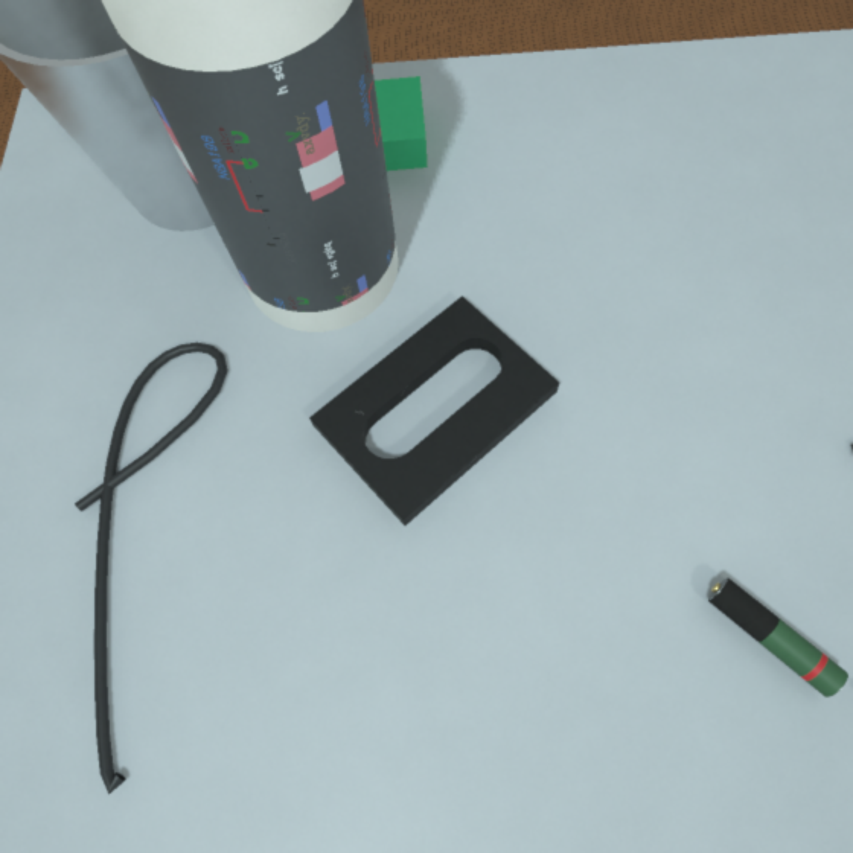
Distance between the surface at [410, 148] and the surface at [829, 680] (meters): 0.26
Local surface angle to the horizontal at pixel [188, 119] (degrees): 90
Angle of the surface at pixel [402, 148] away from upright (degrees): 1
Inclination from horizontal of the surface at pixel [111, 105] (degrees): 82
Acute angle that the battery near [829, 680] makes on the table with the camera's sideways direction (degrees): 43
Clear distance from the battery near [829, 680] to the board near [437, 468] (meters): 0.09
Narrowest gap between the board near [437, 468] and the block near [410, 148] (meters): 0.08
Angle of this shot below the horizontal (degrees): 67
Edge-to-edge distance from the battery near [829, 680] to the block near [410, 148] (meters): 0.22
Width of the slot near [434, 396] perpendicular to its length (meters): 0.02
